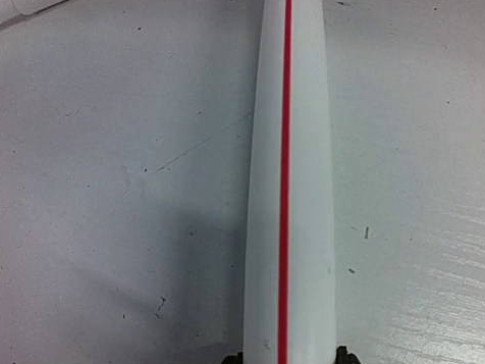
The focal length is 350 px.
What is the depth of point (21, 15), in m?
0.201
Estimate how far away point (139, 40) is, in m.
0.159
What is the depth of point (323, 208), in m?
0.107
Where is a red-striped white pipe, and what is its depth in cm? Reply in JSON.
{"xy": [289, 320], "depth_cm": 8.7}
